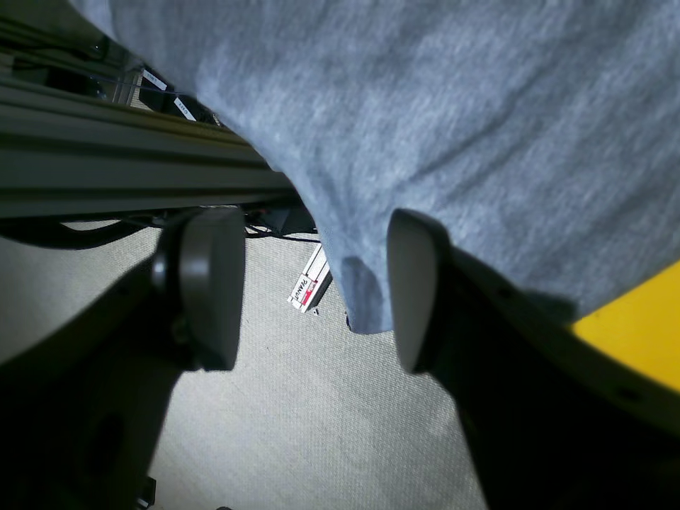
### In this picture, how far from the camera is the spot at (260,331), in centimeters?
approximately 120.7 centimeters

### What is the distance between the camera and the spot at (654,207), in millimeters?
approximately 170 millimeters

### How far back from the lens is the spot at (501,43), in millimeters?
approximately 173 millimeters

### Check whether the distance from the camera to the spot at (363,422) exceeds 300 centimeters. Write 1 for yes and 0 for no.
0

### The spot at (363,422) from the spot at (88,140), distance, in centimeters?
approximately 107.3 centimeters

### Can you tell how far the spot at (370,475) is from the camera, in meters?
approximately 1.152 meters

